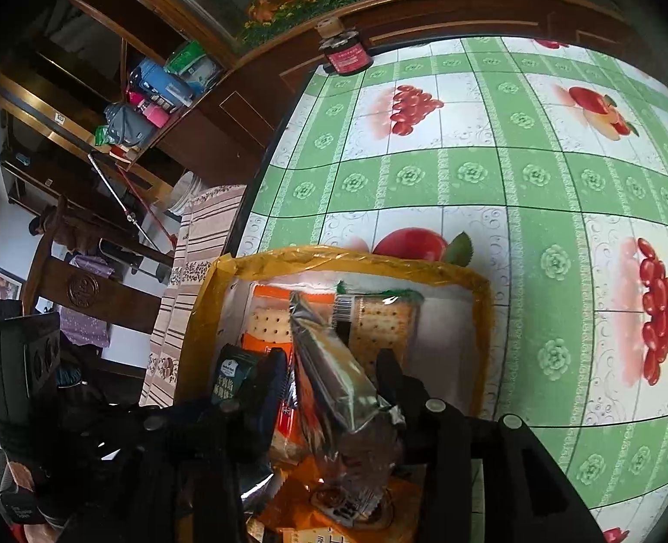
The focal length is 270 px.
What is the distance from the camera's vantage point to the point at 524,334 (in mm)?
118

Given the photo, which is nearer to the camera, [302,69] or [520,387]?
[520,387]

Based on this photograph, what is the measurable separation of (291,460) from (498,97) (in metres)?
0.341

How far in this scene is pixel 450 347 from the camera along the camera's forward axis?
134mm

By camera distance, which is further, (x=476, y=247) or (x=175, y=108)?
(x=175, y=108)

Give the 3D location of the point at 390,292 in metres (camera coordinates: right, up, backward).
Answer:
(0.030, -0.011, -0.143)

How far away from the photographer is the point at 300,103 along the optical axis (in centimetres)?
28.7

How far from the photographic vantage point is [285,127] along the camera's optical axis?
0.892ft

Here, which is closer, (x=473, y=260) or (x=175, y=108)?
(x=473, y=260)

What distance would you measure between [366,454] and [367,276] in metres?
0.097

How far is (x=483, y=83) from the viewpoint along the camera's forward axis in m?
0.191

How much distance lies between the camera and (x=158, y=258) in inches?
27.65

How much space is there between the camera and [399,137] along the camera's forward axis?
0.212 metres

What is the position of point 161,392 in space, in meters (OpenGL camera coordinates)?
(-0.419, -0.287, -0.498)

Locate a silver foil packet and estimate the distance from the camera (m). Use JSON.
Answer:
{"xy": [334, 366], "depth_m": 0.091}

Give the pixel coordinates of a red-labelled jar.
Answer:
(345,47)

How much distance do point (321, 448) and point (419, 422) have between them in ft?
0.134

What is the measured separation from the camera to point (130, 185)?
141.4 cm

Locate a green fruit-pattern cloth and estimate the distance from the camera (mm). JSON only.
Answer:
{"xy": [485, 175], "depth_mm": 161}

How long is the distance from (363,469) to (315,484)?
32 millimetres
